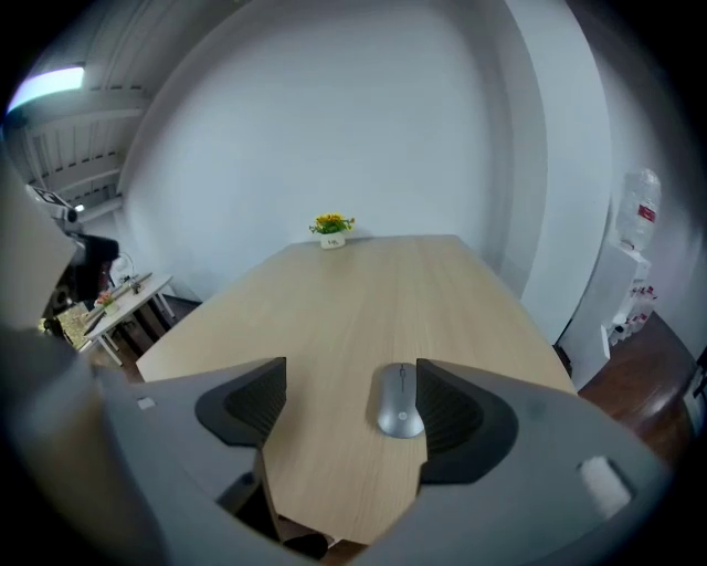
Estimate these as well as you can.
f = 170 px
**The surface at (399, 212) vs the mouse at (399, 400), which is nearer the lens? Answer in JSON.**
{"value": "mouse at (399, 400)"}

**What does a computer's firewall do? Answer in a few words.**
Filters network traffic

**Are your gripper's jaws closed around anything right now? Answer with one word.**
No

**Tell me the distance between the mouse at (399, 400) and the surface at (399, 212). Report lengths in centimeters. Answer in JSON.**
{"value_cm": 81.8}

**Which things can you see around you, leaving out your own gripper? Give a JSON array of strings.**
["computer mouse", "potted yellow flowers", "wooden table", "water dispenser with a large bottle", "white side table", "ceiling light"]

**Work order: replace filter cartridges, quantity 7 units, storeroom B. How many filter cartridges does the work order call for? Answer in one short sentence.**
The work order calls for 7 units.

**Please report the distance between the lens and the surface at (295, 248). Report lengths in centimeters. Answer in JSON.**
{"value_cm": 93.5}

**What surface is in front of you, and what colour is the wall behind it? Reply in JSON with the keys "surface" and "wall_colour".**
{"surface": "light wooden table", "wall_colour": "white"}

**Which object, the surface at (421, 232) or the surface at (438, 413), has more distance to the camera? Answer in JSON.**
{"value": "surface at (421, 232)"}

